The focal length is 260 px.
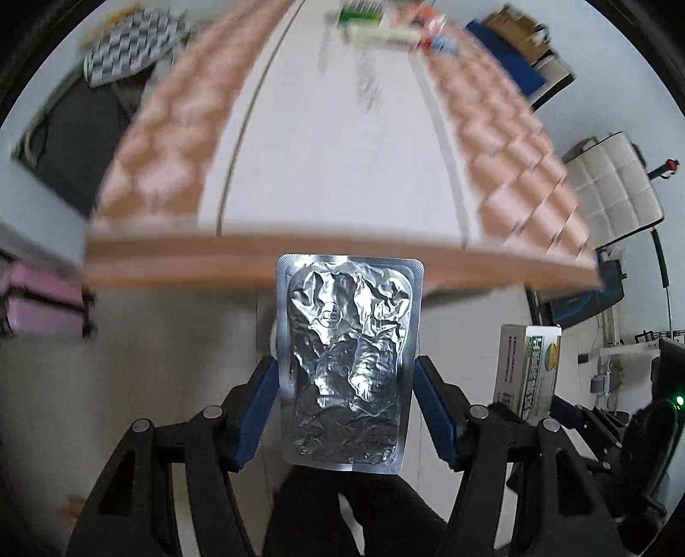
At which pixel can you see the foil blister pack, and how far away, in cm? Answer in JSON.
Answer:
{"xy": [349, 364], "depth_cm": 10.0}

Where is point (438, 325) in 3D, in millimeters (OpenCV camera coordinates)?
(370, 144, 978)

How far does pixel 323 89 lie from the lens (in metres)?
0.24

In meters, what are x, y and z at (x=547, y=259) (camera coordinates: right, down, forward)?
(0.238, -0.034, 0.239)

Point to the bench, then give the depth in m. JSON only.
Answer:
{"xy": [349, 171], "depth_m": 0.224}

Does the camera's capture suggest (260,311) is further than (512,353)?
Yes

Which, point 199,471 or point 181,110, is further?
point 181,110

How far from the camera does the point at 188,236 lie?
0.631 ft

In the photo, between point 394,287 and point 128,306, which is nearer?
point 394,287

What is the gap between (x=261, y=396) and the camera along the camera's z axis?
3.55 inches

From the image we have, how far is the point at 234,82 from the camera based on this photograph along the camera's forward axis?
23.2 centimetres

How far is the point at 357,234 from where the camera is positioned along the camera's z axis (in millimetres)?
213

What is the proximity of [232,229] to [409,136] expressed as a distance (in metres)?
0.20

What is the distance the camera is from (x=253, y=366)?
841mm

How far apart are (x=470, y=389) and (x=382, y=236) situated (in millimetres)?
1002

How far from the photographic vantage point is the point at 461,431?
0.225 ft

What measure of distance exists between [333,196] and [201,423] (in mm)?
197

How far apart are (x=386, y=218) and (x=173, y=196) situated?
0.20 meters

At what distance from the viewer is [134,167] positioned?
194 millimetres
